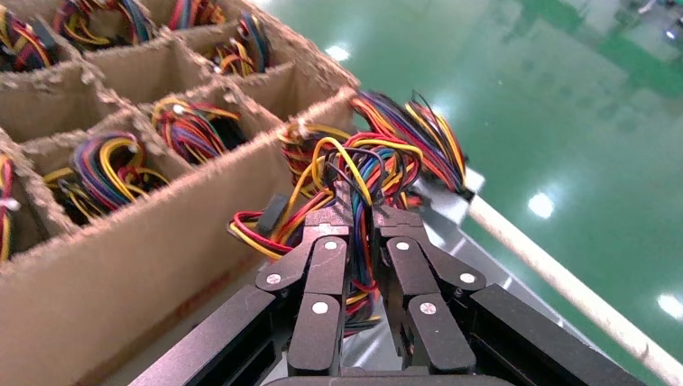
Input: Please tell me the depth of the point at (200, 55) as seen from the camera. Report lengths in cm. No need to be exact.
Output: 38cm.
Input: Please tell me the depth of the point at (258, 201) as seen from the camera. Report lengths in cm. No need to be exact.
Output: 35cm.
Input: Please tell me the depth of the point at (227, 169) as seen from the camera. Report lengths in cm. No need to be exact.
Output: 29cm.
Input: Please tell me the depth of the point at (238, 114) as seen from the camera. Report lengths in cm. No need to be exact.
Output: 37cm.
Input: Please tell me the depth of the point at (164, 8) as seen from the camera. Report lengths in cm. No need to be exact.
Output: 44cm.
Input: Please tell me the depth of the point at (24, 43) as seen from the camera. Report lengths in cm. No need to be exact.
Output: 31cm.
